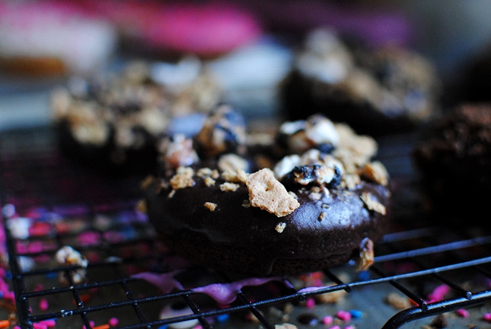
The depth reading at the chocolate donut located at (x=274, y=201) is 23 cm.
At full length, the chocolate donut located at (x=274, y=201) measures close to 8 cm.
